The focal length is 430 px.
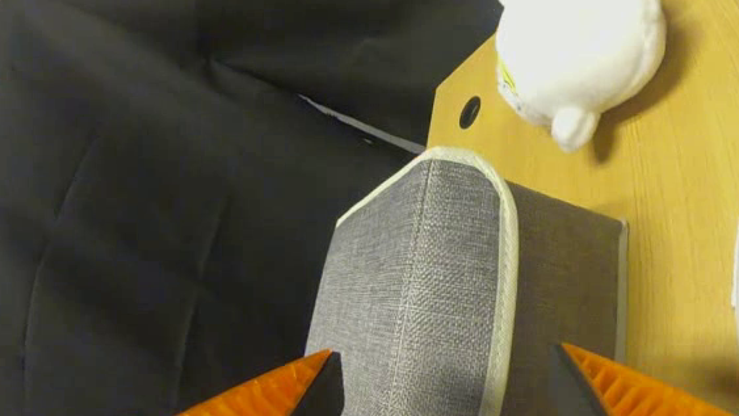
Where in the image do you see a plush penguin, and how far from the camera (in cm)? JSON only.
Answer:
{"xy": [570, 22], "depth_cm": 25.7}

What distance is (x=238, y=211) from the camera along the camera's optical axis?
990 millimetres

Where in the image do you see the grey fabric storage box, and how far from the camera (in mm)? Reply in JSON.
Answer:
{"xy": [445, 337], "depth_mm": 179}

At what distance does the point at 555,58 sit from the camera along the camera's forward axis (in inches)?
10.92

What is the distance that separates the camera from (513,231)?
0.195 meters

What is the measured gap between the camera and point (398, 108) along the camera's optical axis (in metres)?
1.013

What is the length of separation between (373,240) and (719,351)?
226 millimetres

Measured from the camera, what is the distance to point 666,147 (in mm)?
263

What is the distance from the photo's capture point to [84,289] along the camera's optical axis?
814 millimetres

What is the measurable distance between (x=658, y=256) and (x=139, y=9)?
4.019 ft

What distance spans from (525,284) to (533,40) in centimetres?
21.4

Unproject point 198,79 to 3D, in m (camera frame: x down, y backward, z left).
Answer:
(-0.378, -1.042, 0.468)

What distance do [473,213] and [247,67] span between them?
3.314ft

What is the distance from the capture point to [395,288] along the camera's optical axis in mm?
204

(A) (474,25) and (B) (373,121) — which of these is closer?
(A) (474,25)

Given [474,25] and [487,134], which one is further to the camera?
[474,25]

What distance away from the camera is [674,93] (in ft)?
0.871

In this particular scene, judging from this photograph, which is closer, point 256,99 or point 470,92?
point 470,92

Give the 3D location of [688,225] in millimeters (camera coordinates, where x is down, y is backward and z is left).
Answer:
(16, -227, -207)
